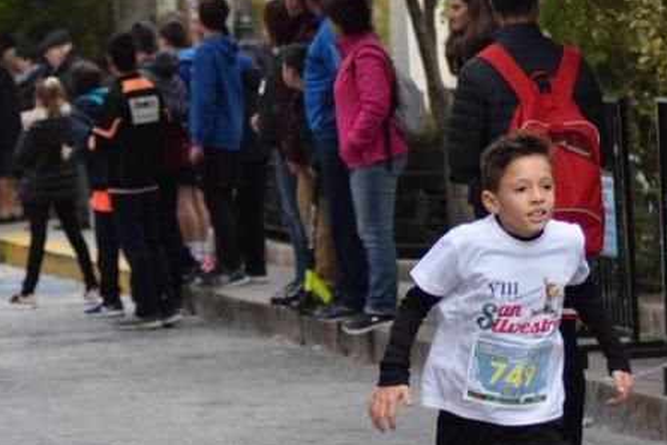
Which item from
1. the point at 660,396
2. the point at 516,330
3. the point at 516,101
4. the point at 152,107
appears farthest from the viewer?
the point at 152,107

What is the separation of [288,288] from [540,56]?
7.59 meters

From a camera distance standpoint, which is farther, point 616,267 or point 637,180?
point 637,180

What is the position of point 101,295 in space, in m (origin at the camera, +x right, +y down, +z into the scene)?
(-1.51, 0.48, 20.49)

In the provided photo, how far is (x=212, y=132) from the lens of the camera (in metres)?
18.8

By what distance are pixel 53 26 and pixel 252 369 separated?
942 inches

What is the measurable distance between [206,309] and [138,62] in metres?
1.62

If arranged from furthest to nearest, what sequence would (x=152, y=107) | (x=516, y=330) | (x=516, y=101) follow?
(x=152, y=107), (x=516, y=101), (x=516, y=330)

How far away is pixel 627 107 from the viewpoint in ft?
48.0

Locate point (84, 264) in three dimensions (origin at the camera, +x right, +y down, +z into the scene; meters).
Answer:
(-1.65, 0.28, 20.94)

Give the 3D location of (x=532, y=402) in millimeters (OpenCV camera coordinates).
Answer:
(469, 423, 7395)

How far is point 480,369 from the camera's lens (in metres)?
7.40

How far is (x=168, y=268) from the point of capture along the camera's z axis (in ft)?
63.2

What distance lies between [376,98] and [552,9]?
2.93 meters

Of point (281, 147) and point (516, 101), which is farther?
point (281, 147)

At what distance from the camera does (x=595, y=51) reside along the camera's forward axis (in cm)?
1939

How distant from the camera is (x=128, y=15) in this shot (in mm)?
39278

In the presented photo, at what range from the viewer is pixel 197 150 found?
61.6 feet

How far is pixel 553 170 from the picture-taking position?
35.1 ft

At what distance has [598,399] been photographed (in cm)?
1352

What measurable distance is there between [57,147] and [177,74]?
1.72 metres

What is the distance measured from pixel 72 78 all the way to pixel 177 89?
112 inches

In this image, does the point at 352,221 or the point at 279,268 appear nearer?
the point at 352,221
